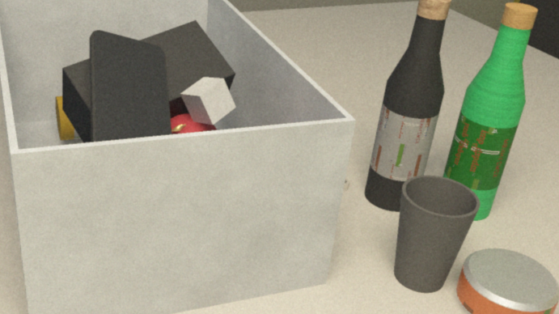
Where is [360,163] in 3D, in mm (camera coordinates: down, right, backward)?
(9, 100, -818)

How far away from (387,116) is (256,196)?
0.221 metres

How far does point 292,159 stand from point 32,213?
0.199 meters

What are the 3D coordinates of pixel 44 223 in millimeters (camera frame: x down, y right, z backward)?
(48, -168, -465)

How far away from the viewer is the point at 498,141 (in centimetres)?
68.4

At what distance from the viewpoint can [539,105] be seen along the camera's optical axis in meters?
1.041

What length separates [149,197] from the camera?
489 mm

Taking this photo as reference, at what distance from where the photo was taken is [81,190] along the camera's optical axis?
0.464m

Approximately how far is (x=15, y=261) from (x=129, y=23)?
1.112ft

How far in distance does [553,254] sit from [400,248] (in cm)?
19.4

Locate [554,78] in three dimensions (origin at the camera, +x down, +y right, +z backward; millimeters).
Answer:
(-136, 475, -1155)

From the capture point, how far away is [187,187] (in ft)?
1.633

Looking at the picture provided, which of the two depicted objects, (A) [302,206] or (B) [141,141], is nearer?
(B) [141,141]

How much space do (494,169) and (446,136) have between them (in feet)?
0.698

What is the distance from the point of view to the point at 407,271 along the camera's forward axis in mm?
611

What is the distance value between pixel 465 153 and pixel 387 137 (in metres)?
0.084

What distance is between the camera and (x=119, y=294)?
524mm

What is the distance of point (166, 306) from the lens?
0.549 meters

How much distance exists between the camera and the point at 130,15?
2.624 ft
